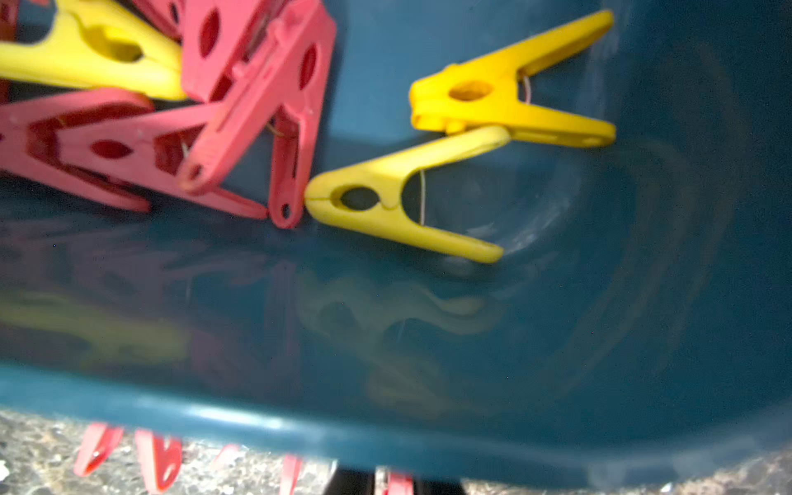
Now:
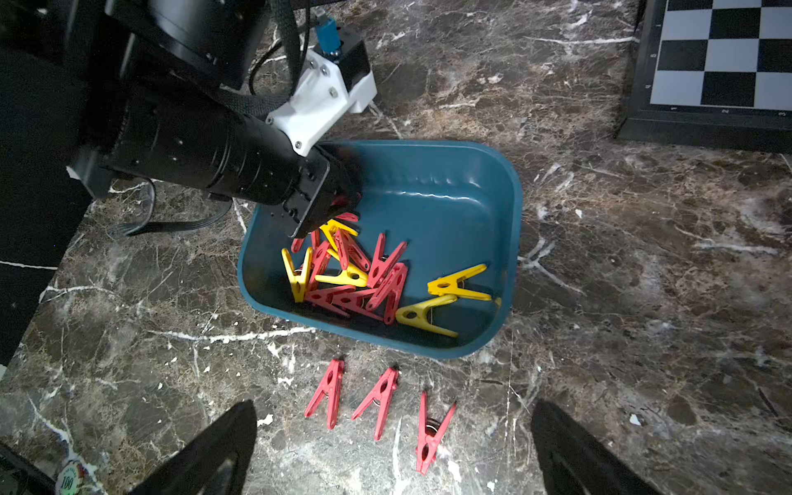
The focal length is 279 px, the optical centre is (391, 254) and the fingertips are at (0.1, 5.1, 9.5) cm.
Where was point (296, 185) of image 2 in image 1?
out of view
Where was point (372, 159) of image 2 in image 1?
out of view
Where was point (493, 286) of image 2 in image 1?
[621, 96]
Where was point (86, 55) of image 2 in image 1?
out of view
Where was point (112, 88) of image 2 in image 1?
out of view
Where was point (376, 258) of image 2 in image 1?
out of view
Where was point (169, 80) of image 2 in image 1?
out of view
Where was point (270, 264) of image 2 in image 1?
out of view
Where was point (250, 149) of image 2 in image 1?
out of view
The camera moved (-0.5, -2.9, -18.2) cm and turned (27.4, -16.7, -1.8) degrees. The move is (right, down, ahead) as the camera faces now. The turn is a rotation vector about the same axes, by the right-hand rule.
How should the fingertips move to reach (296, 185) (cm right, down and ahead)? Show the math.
Match in image 1: out of view, so can't triangulate
Estimated depth: about 22.2 cm
Right of the camera: about -7.6 cm
Down from the camera: about -5.1 cm
Offset = (right, down, depth) - fingertips = (-7.6, -5.1, 22.2) - (0.1, 5.1, 9.5) = (-7.7, -10.2, 12.7) cm
Between the fingers? no
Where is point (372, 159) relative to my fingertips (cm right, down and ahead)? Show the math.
Match in image 1: out of view, so can't triangulate
Estimated depth: about 28.0 cm
Right of the camera: about -1.9 cm
Down from the camera: about -8.9 cm
Offset = (right, down, depth) - fingertips = (-1.9, -8.9, 28.0) - (0.1, 5.1, 9.5) = (-2.0, -14.0, 18.5) cm
Between the fingers? no
